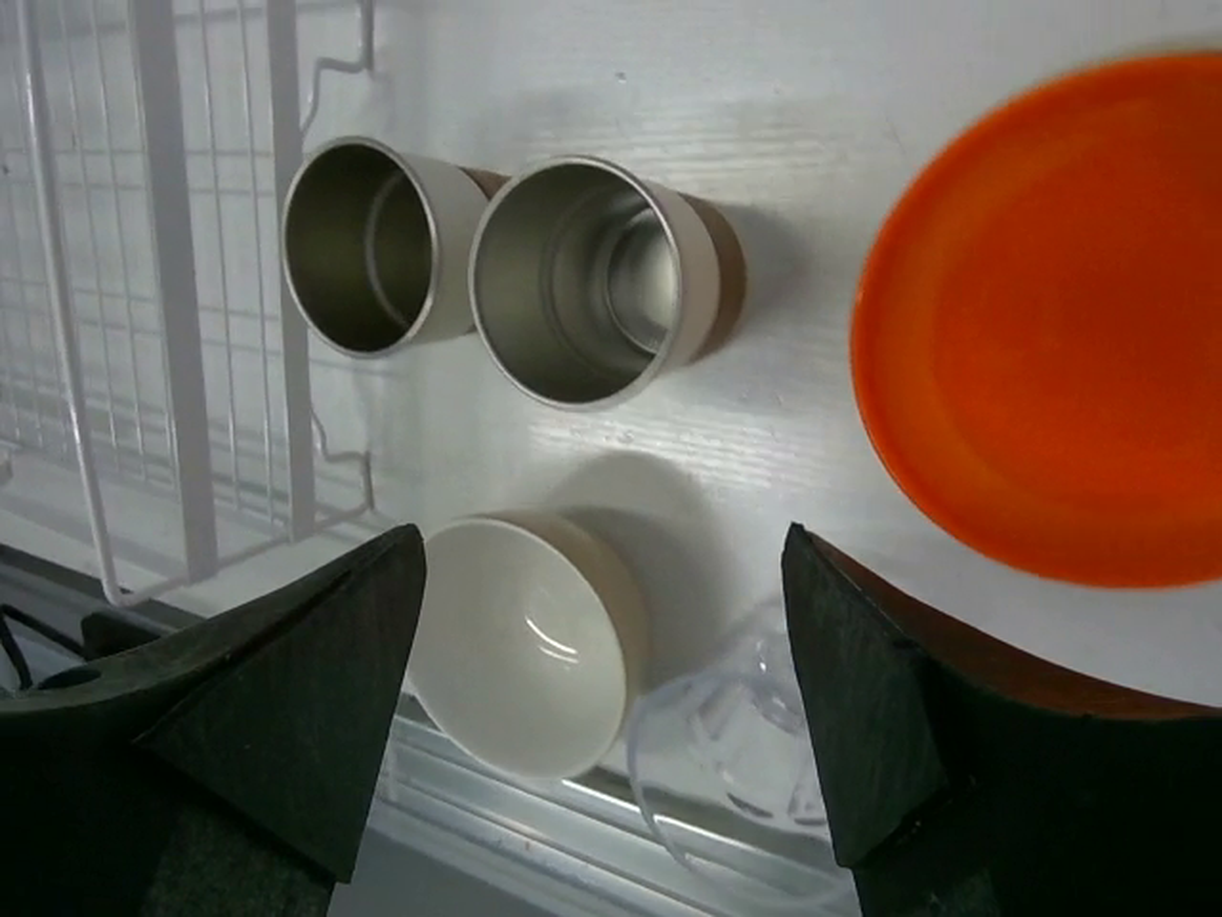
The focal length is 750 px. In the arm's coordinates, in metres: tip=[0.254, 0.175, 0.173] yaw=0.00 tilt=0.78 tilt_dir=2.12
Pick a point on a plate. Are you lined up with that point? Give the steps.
Plate: at (1037, 316)
Going straight down, the gripper lands at: (813, 415)
Offset right in the picture ≈ 0.074 m
Offset up in the picture ≈ 0.040 m
Picture right, in the arm's axes = (cos(yaw), sin(yaw)) = (cos(0.00), sin(0.00)) = (1.000, 0.000)
Picture up, in the arm's axes = (-sin(yaw), cos(yaw)) = (0.000, 1.000)
Move = offset right × picture right + offset up × picture up = 0.074 × (1.000, 0.000) + 0.040 × (0.000, 1.000) = (0.074, 0.040) m
Target = tip + move = (0.254, 0.175) + (0.074, 0.040) = (0.328, 0.215) m
Length of the move = √(0.074² + 0.040²) = 0.084 m
Lined up (within 0.02 m)? 0.084 ≥ 0.02, so no
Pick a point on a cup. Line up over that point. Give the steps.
Cup: at (608, 277)
Going straight down, the gripper lands at: (813, 415)
Offset right in the picture ≈ -0.087 m
Offset up in the picture ≈ 0.052 m
Picture right, in the arm's axes = (cos(yaw), sin(yaw)) = (cos(0.00), sin(0.00)) = (1.000, 0.000)
Picture up, in the arm's axes = (-sin(yaw), cos(yaw)) = (0.000, 1.000)
Move = offset right × picture right + offset up × picture up = -0.087 × (1.000, 0.000) + 0.052 × (0.000, 1.000) = (-0.087, 0.052) m
Target = tip + move = (0.254, 0.175) + (-0.087, 0.052) = (0.167, 0.227) m
Length of the move = √((-0.087)² + 0.052²) = 0.101 m
Lined up before the move (within 0.02 m)? 0.101 ≥ 0.02, so no
